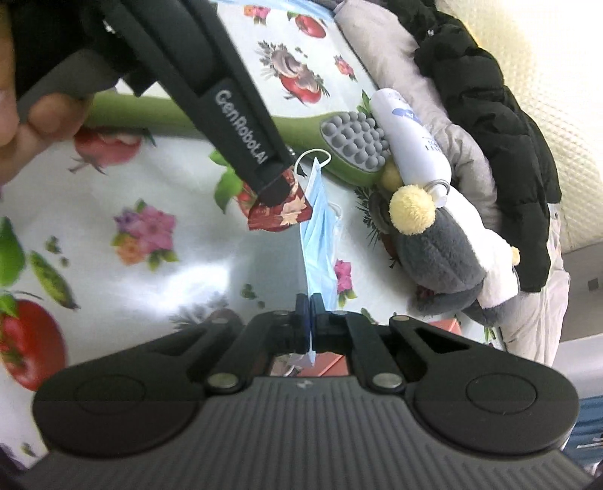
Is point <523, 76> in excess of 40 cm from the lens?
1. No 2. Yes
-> 2
